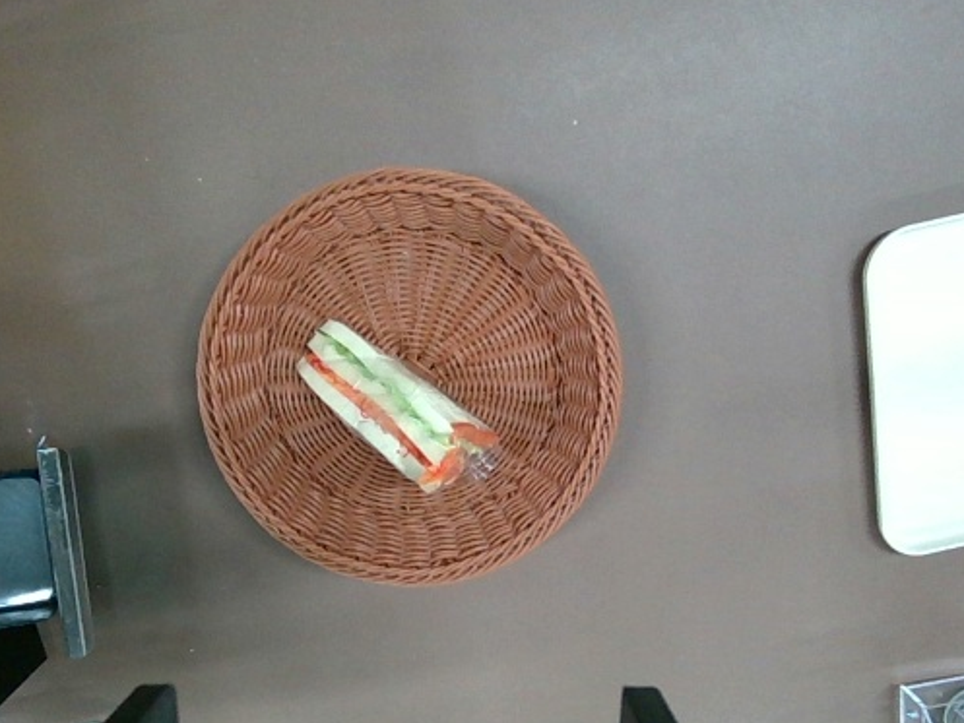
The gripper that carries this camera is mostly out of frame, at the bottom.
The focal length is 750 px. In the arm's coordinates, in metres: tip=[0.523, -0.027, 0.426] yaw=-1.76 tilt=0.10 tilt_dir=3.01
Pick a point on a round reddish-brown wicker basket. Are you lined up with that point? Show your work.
Round reddish-brown wicker basket: at (431, 262)
Where the gripper would land: (435, 407)
Offset right in the picture ~ -0.004 m
Offset up in the picture ~ 0.088 m
Picture right, in the arm's axes = (cos(yaw), sin(yaw)) = (cos(-1.76), sin(-1.76)) = (-0.188, -0.982)
Picture up, in the arm's axes = (-sin(yaw), cos(yaw)) = (0.982, -0.188)
Move = offset right * picture right + offset up * picture up = -0.004 * (-0.188, -0.982) + 0.088 * (0.982, -0.188) = (0.087, -0.013) m
Target = tip + move = (0.523, -0.027) + (0.087, -0.013) = (0.610, -0.040) m
Length of the move = sqrt(0.087**2 + (-0.013)**2) = 0.088 m
Lined up (within 0.02 m)? 0.088 >= 0.02, so no
